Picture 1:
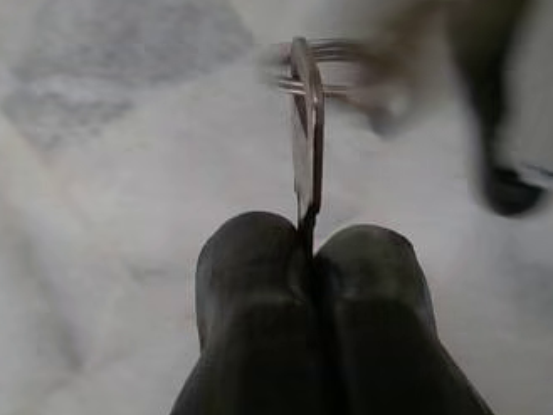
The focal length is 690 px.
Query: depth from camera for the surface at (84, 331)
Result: 732 mm.
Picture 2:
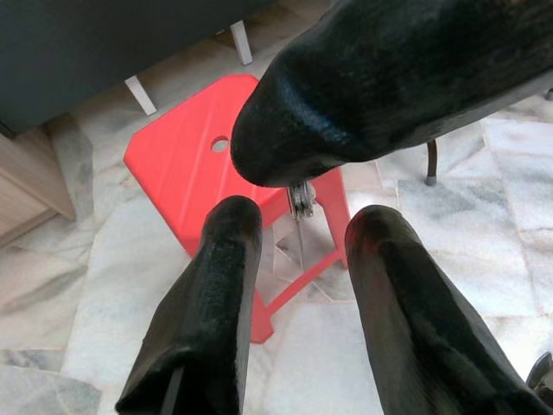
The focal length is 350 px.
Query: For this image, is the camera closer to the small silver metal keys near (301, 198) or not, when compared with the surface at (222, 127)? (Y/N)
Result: Y.
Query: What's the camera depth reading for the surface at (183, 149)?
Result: 558 mm.
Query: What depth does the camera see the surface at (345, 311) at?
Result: 826 mm.
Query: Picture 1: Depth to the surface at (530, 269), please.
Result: 631 mm.
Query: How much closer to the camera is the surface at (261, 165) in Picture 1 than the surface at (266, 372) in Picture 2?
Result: 148 mm.
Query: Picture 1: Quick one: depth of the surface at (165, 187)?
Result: 658 mm.
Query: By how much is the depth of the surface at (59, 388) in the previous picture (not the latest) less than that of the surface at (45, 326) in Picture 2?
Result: 159 mm.
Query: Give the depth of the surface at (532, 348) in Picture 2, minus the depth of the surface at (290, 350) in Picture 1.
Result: 659 mm.
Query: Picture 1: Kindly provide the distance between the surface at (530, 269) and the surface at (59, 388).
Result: 523 mm.
